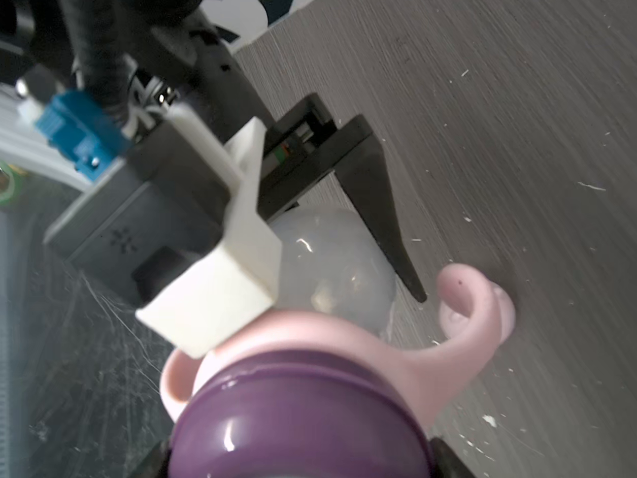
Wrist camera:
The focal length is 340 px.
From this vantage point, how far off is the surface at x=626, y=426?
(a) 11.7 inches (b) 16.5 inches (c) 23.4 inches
(a) 11.7 inches
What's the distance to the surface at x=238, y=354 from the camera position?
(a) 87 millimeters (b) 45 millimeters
(a) 87 millimeters
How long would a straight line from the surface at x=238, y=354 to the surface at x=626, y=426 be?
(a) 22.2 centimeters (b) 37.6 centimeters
(b) 37.6 centimeters
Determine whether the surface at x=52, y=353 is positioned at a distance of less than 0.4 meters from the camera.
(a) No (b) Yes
(a) No
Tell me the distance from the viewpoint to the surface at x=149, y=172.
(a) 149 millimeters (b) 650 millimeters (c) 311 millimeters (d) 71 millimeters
(d) 71 millimeters
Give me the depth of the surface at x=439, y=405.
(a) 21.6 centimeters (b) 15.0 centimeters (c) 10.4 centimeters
(c) 10.4 centimeters
